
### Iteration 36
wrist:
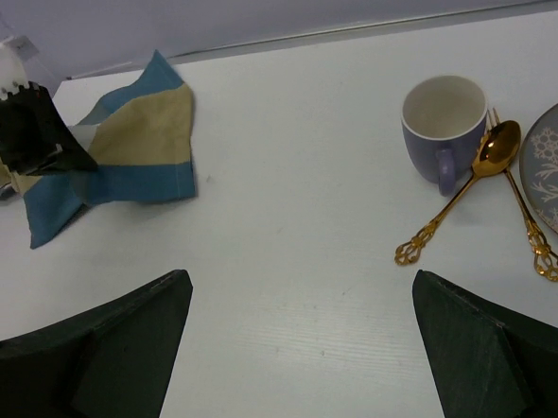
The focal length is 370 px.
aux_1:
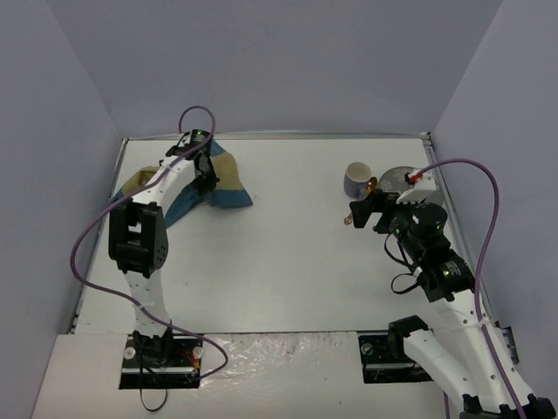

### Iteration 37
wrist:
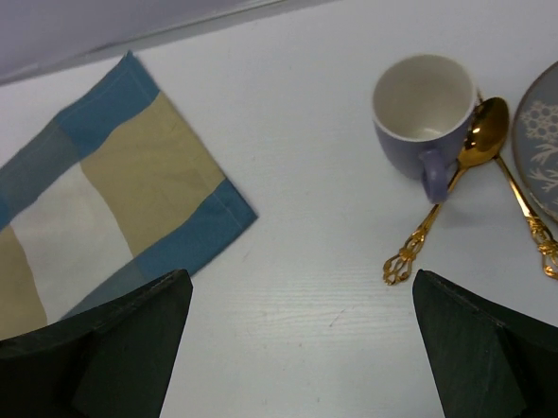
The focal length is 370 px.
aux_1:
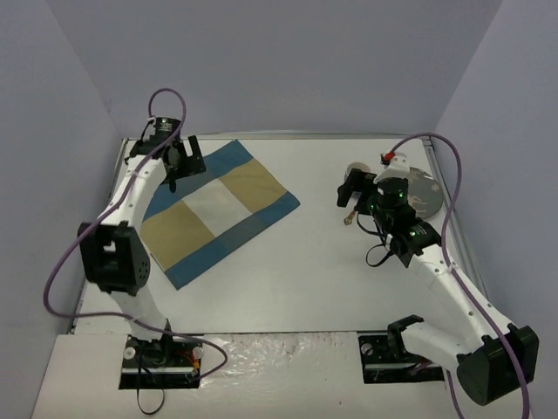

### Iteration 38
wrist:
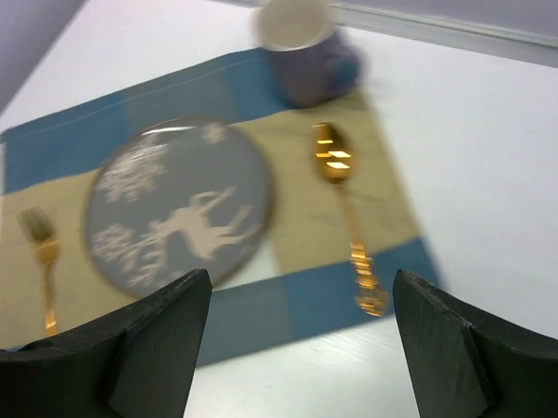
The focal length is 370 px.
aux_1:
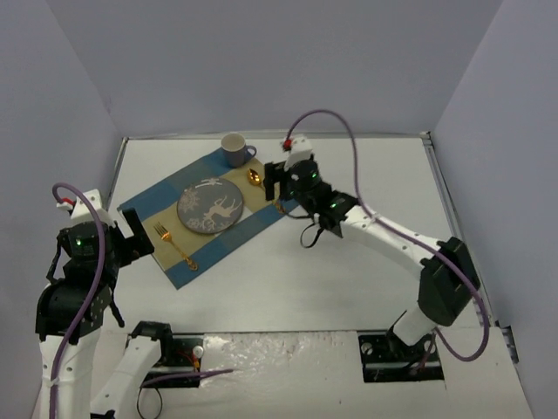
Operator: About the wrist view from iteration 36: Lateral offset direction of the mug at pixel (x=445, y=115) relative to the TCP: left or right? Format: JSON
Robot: {"result": "right"}
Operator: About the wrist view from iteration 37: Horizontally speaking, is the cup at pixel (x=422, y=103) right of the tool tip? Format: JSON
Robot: {"result": true}
